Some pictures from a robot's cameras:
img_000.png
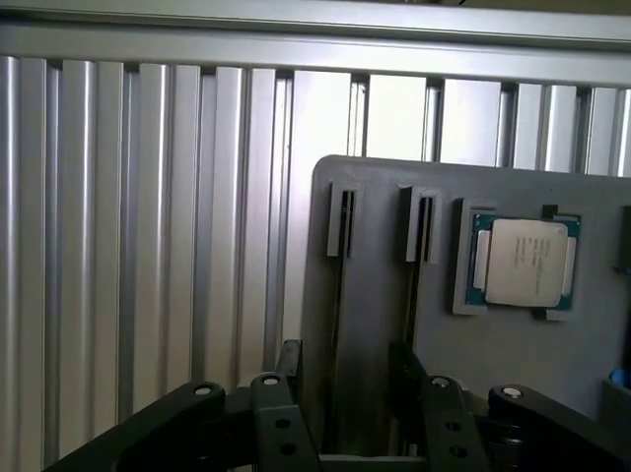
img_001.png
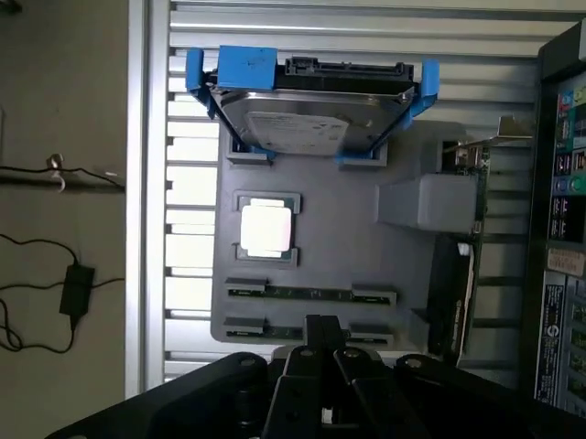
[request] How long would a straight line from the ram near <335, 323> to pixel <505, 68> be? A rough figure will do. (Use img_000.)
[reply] About 16cm.
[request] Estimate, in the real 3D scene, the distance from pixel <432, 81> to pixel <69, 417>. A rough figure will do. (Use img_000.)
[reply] About 27cm.
